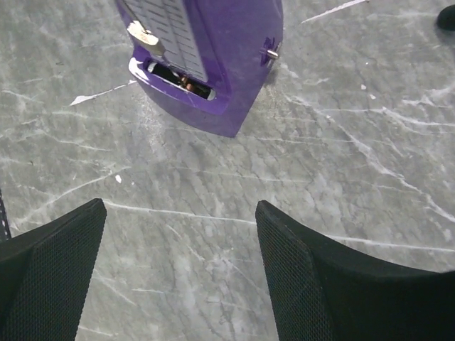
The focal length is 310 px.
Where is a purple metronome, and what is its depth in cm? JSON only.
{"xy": [205, 42], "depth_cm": 15.3}
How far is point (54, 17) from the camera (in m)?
0.31
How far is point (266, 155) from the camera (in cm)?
26.6
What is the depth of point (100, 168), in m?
0.30
